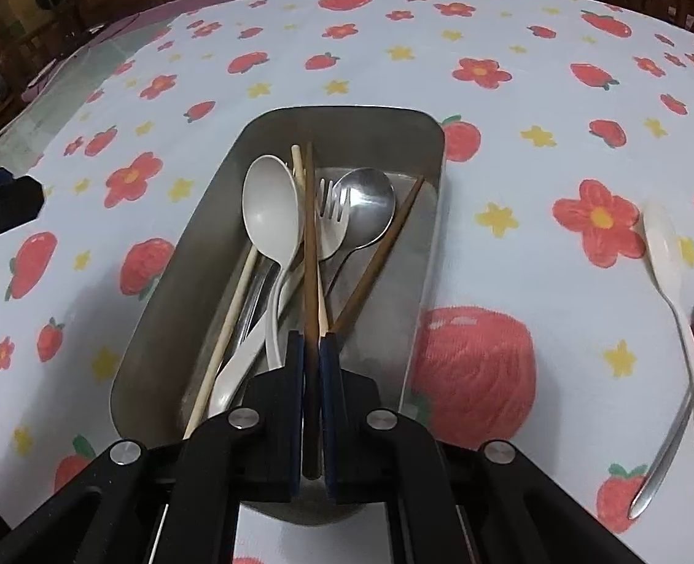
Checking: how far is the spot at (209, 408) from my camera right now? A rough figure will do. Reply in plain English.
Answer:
The spot at (209, 408) sits about 180 millimetres away.
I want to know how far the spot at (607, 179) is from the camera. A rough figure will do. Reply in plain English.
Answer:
Approximately 218 millimetres.
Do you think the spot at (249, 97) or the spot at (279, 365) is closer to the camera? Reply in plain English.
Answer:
the spot at (279, 365)
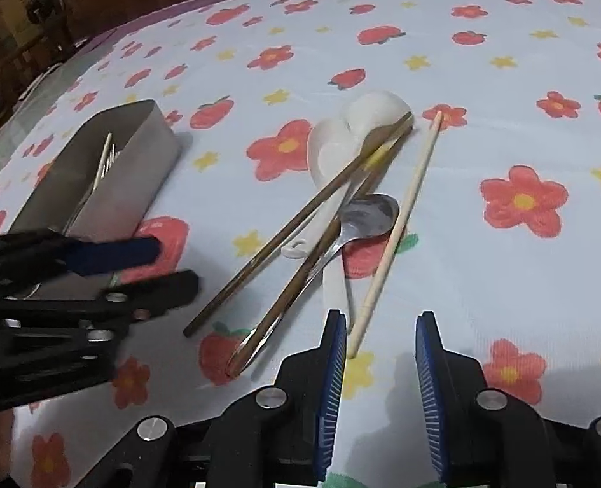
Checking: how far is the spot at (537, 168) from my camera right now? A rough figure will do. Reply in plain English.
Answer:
The spot at (537, 168) sits about 216 millimetres away.
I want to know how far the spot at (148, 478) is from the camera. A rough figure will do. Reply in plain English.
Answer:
Approximately 60 millimetres.
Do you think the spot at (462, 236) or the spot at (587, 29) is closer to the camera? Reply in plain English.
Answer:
the spot at (462, 236)
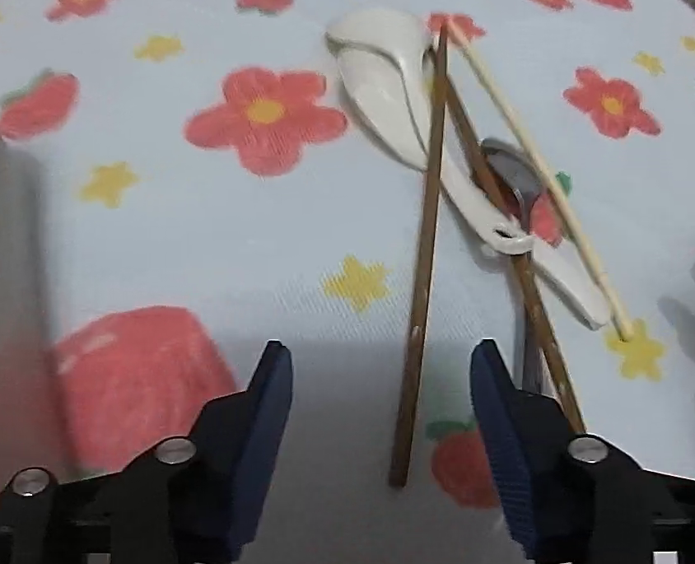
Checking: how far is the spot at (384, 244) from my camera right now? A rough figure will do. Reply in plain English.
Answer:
The spot at (384, 244) sits about 187 millimetres away.
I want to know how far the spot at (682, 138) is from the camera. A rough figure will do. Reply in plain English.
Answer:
Approximately 227 millimetres.
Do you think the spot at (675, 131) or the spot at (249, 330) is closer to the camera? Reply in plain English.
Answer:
the spot at (249, 330)
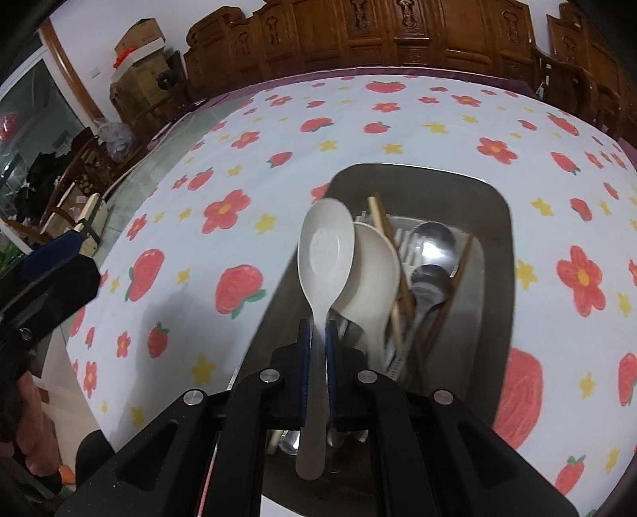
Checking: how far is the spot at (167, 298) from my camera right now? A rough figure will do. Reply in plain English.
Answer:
The spot at (167, 298) sits about 226 millimetres away.
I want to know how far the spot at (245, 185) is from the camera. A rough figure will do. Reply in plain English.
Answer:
Approximately 288 millimetres.
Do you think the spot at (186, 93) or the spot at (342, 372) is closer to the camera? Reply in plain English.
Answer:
the spot at (342, 372)
